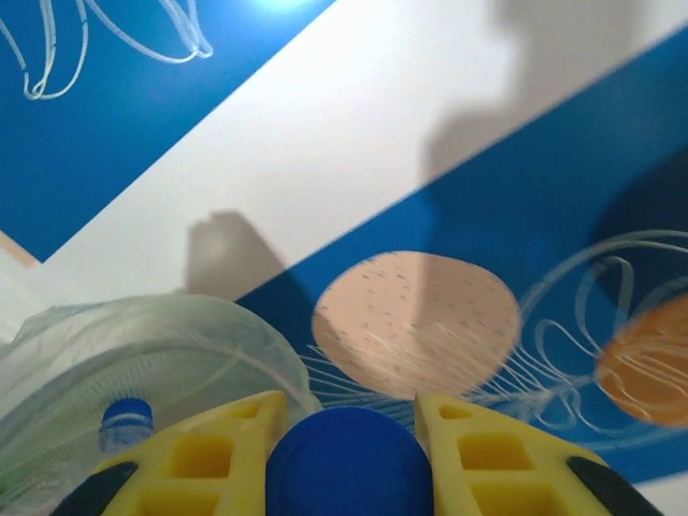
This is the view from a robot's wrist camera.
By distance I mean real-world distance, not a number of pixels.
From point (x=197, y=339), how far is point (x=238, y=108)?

The estimated distance from point (x=238, y=108) to point (x=197, y=339) is 6 in.

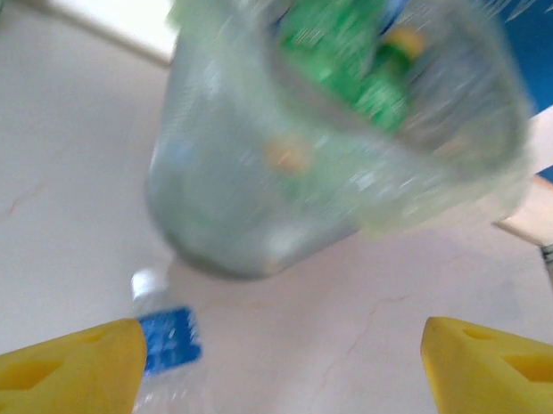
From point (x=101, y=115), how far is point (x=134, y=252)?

The estimated distance from point (x=134, y=252) to point (x=101, y=115) is 7 in.

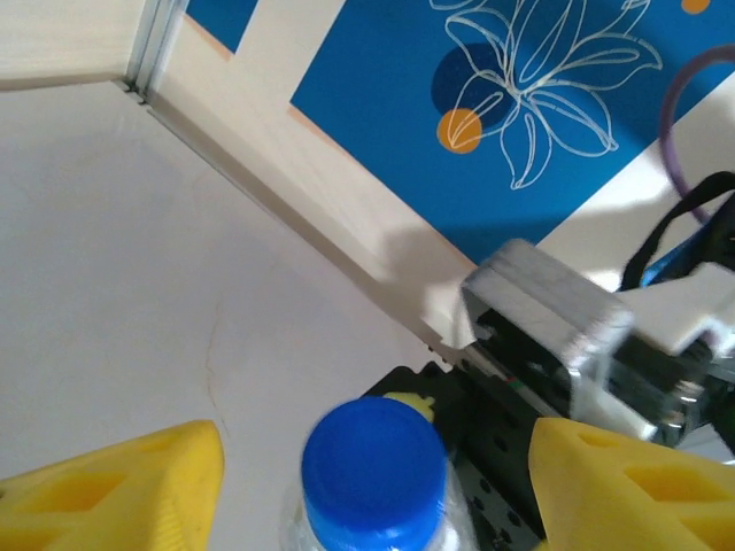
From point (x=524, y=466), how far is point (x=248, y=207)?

The estimated distance from point (x=248, y=207) to point (x=524, y=466) is 23 in.

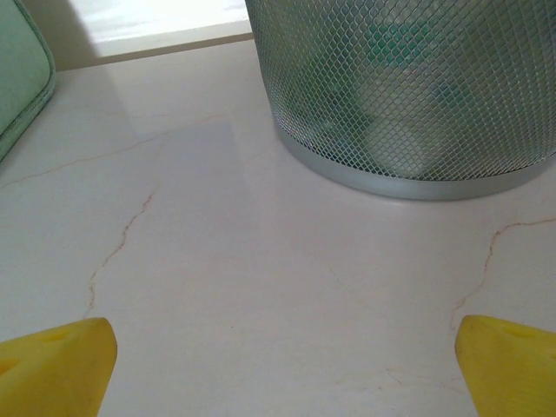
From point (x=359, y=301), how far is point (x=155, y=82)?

The estimated distance from point (x=155, y=82) to point (x=359, y=301) is 11 in.

